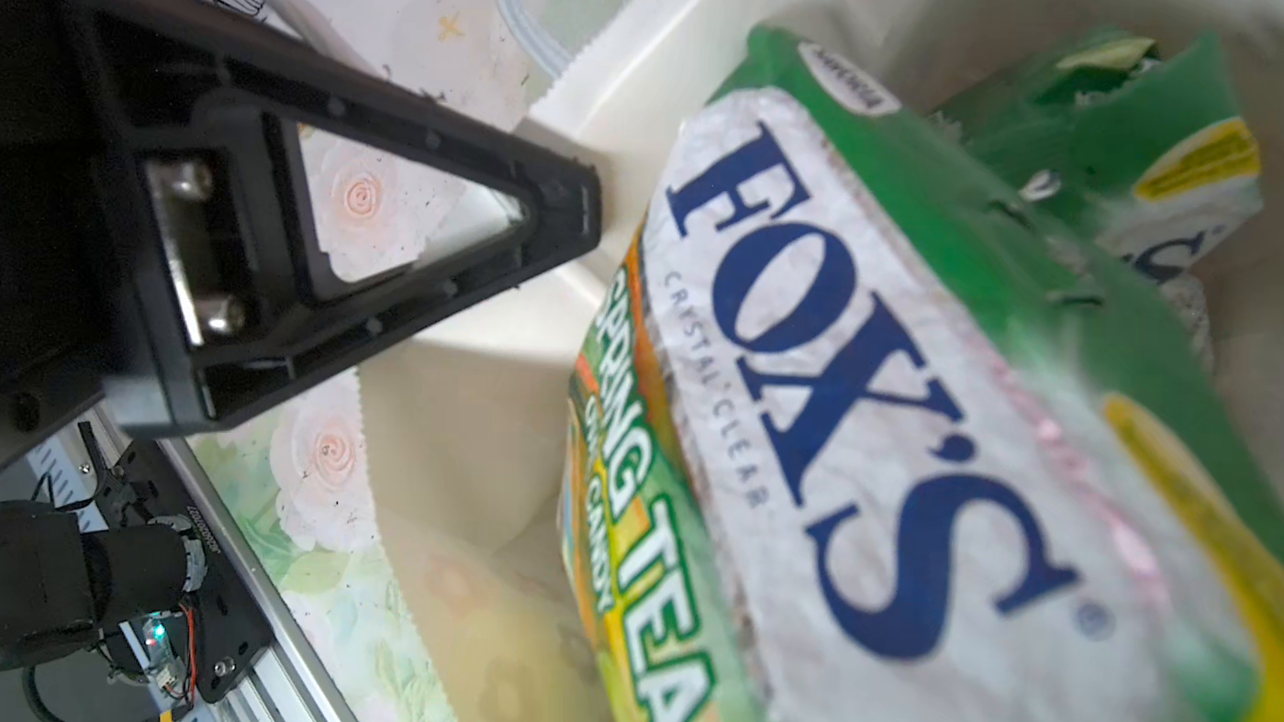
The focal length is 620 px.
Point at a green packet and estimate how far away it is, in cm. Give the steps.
Pixel: (1112, 128)
Endpoints: (1060, 46), (1170, 276)
Size in pixels = √((1170 - 1060)² + (276 - 46)²) = 255 px
Actual size ≈ 4.5 cm
Distance = focal length × actual size / size in pixels = 620 × 4.5 / 255 = 10.9 cm
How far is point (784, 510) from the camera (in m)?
0.06
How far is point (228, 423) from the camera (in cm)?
10.6
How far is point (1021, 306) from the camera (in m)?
0.06
